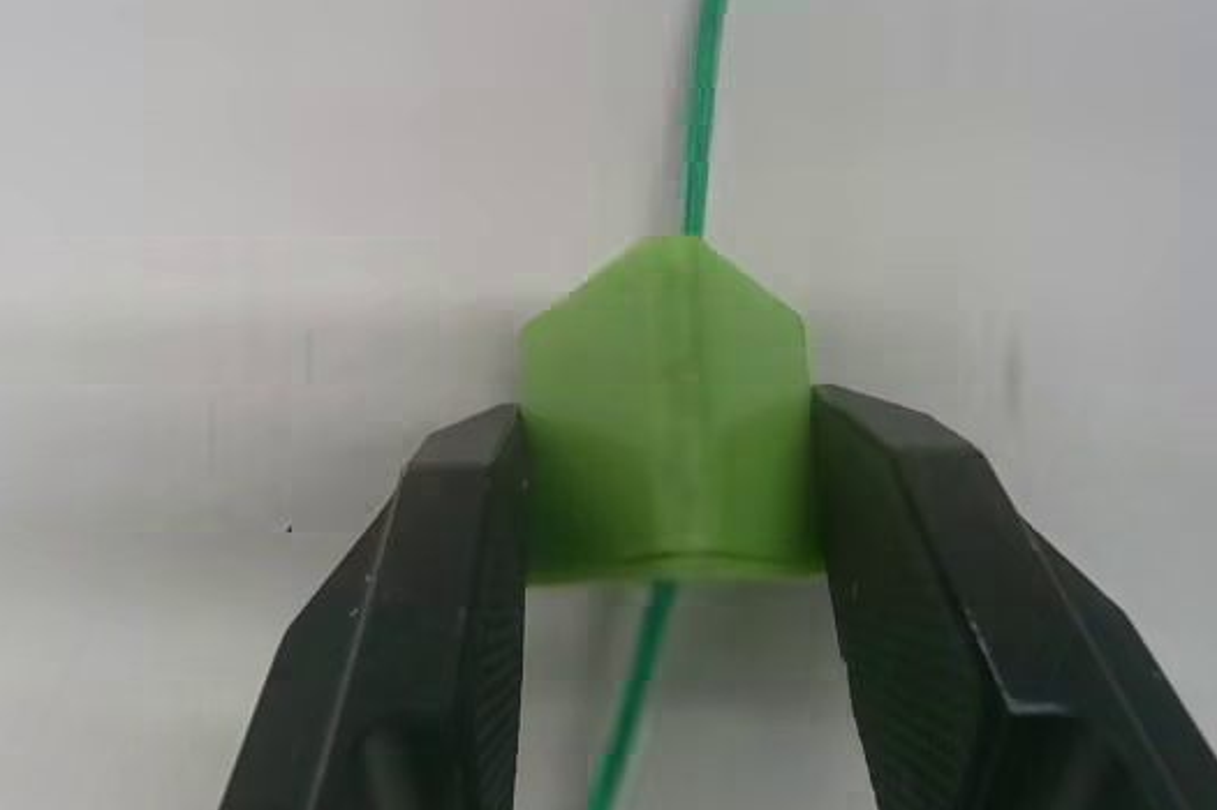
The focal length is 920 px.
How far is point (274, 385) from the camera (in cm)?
11.4
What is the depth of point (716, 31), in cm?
11.4
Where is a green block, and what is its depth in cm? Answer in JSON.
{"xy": [667, 369], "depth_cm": 8.6}
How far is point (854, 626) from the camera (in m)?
0.081
